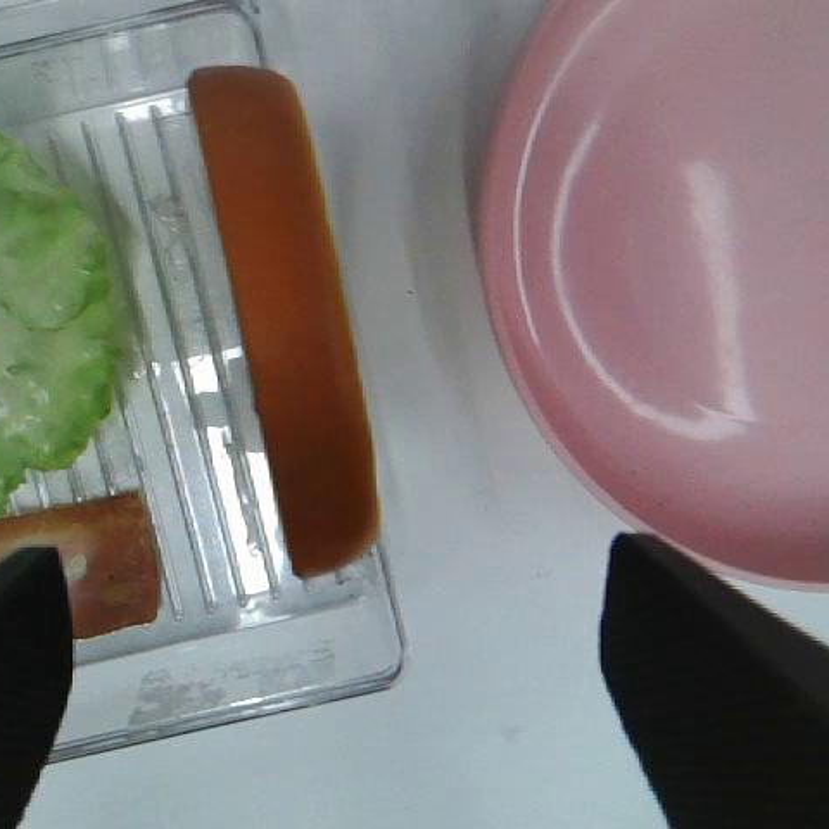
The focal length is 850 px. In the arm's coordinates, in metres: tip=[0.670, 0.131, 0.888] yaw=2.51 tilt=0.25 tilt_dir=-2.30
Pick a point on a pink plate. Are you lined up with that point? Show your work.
Pink plate: at (686, 190)
Going straight down, the gripper lands at: (324, 538)
Gap right in the image ≈ 0.116 m
Gap up in the image ≈ 0.075 m
Image right, in the arm's axes = (cos(yaw), sin(yaw)) = (cos(2.51), sin(2.51)) = (-0.807, 0.590)
Image up, in the arm's axes = (-sin(yaw), cos(yaw)) = (-0.590, -0.807)
Move = gap right × image right + gap up × image up = 0.116 × (-0.807, 0.590) + 0.075 × (-0.590, -0.807) = (-0.138, 0.008) m
Target = tip + move = (0.670, 0.131) + (-0.138, 0.008) = (0.532, 0.139) m
Length of the move = √((-0.138)² + 0.008²) = 0.138 m
Lined up (within 0.02 m)? 0.138 ≥ 0.02, so no
